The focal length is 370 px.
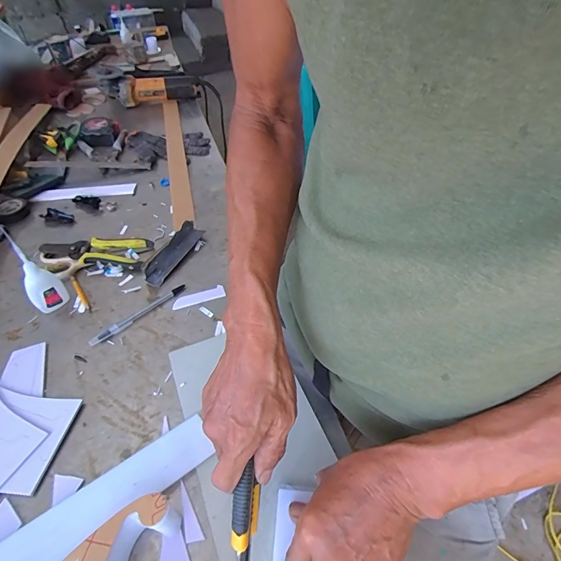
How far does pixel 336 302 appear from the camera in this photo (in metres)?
0.290

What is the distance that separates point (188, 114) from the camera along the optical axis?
3.462 feet

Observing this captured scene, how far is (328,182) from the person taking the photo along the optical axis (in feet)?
1.012

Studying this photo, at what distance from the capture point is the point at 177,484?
1.242ft

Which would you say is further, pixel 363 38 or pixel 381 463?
pixel 381 463

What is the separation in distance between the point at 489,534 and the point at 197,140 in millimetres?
906

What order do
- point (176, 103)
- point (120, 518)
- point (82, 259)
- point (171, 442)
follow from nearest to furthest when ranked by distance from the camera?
1. point (120, 518)
2. point (171, 442)
3. point (82, 259)
4. point (176, 103)

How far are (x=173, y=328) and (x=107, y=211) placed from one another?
0.339 m

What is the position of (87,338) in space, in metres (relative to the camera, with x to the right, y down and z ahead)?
(-0.262, 0.079, 0.507)

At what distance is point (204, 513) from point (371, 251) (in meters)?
0.301

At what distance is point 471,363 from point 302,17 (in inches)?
9.10

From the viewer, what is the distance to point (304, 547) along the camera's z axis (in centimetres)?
28.5

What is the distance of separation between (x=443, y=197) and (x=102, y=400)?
0.428 m

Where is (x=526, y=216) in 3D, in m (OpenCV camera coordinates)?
(0.117, -0.031, 0.178)

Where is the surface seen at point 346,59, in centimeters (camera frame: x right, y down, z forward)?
(3.4, -11.5, 19.4)

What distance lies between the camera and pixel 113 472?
37.7 centimetres

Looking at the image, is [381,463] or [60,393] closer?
[381,463]

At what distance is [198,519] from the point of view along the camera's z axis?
359mm

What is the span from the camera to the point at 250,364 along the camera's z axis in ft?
1.001

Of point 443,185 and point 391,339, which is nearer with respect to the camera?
point 443,185

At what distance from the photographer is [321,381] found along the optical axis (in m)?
0.403

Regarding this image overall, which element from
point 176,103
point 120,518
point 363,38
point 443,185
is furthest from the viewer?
point 176,103

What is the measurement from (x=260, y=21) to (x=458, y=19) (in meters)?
0.176
